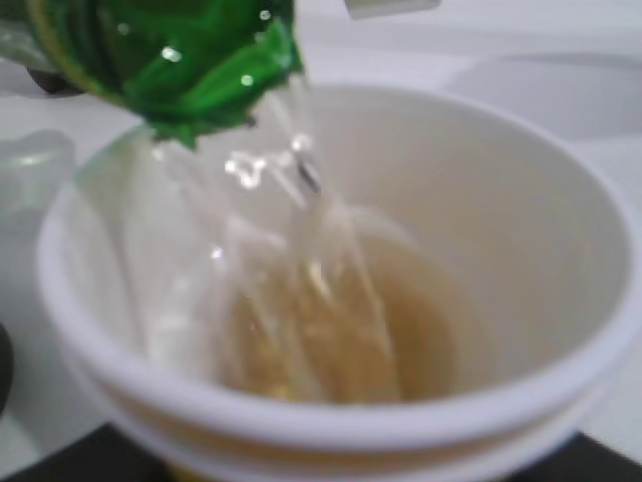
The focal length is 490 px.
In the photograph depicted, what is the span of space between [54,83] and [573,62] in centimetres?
34.7

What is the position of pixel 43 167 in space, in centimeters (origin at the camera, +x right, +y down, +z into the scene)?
(-14.5, -3.0, 26.1)

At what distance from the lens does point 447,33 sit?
0.381 meters

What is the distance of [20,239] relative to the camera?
0.215 metres

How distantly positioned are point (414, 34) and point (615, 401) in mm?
313

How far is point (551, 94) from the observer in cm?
29.8

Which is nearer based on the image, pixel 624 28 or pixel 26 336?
pixel 26 336

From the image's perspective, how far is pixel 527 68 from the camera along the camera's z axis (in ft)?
1.072

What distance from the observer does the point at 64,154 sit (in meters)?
0.270

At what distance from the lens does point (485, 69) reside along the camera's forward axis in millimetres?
332

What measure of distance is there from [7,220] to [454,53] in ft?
0.971

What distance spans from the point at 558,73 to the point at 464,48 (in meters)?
0.069

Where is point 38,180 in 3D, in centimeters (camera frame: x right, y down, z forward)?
(-14.2, -2.2, 25.0)

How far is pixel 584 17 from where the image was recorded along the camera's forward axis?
0.384 metres

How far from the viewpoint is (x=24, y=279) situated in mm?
196

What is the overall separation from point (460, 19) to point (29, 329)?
1.211 ft

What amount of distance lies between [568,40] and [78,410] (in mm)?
372

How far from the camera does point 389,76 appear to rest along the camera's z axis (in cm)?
34.0

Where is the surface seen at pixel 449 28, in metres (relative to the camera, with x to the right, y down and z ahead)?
(0.100, -0.153, 0.387)

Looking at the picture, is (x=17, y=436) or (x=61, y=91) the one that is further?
(x=61, y=91)
